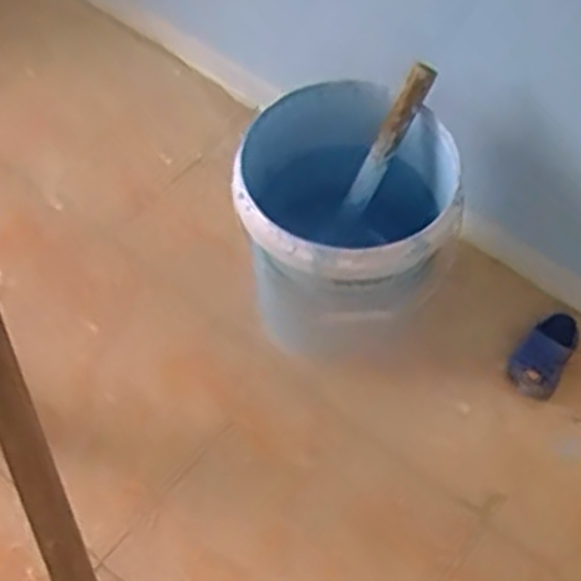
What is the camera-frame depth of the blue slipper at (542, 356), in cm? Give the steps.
Edge pixels: (563, 312), (522, 393)
Real size across the line of sight ≈ 14.8 cm
Size in the image = sqrt((563 - 522)^2 + (393 - 312)^2) = 91 px
Focal length ≈ 920 px
Distance from the camera = focal length * real size / size in the image = 920 * 14.8 / 91 = 149.6 cm
